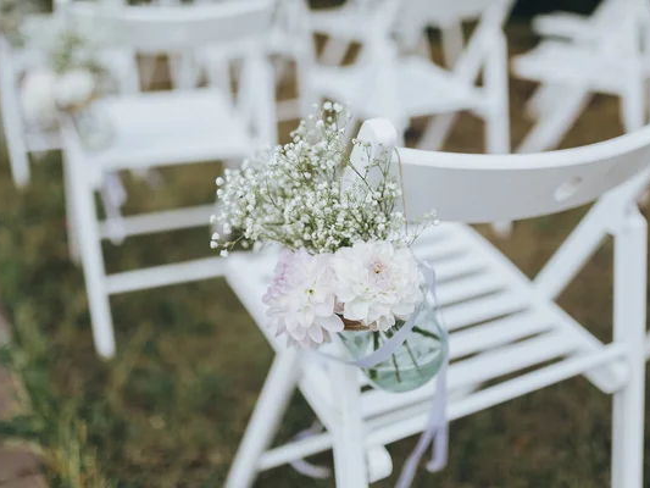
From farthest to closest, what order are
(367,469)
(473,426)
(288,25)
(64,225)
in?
(288,25)
(64,225)
(473,426)
(367,469)

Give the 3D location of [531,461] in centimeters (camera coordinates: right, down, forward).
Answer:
(45, 47, 178)

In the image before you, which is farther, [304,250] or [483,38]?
[483,38]

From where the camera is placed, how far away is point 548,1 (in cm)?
593

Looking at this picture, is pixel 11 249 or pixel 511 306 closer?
pixel 511 306

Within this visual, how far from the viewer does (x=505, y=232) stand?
111 inches

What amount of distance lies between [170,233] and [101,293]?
2.73 ft

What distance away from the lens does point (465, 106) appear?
8.59 ft

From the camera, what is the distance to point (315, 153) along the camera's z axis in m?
1.03

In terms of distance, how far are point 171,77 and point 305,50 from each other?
1.83 m

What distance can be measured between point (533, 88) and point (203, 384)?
3039 millimetres

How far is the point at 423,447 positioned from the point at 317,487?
1.85 feet

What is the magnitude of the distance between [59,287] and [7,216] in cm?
63

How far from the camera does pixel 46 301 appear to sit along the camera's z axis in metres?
2.50

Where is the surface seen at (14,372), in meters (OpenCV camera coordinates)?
(-0.79, 0.33, 2.10)

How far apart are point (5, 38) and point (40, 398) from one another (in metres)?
1.79

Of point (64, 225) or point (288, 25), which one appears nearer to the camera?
point (64, 225)

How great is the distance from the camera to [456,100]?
2.62m

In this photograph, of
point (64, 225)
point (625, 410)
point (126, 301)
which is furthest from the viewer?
point (64, 225)

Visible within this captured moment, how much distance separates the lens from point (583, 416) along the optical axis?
1.89 m

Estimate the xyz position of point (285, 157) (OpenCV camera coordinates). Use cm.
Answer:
(-5, -11, 104)

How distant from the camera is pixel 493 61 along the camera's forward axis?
8.62 ft

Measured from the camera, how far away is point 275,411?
1444mm
